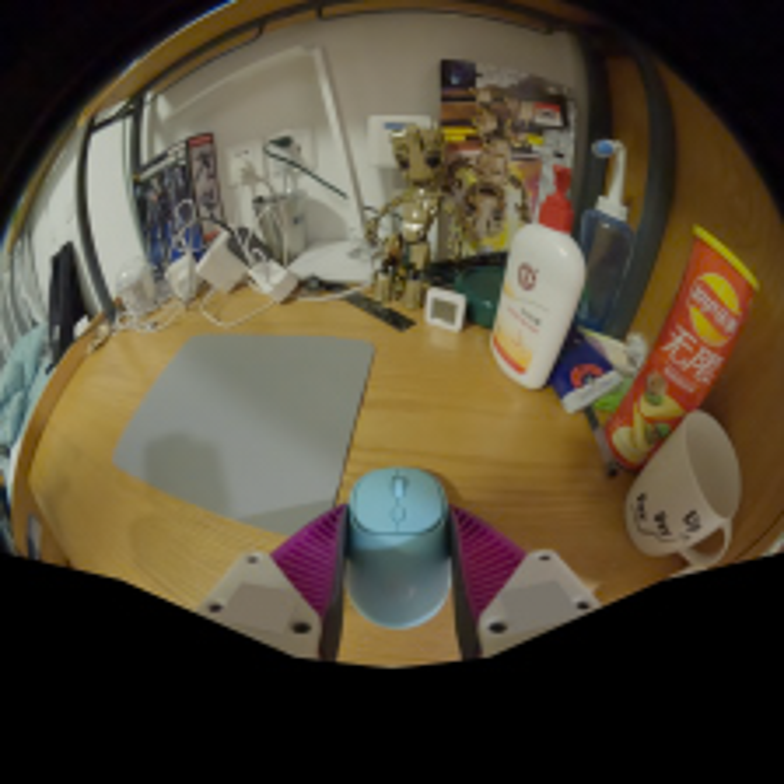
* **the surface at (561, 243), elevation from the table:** 14cm
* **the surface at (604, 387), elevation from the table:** 3cm
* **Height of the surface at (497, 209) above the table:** 11cm
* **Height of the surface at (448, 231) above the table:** 7cm
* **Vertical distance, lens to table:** 20cm
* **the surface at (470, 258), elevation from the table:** 3cm
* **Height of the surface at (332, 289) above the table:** 0cm
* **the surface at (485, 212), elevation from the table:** 10cm
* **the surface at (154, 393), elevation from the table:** 0cm
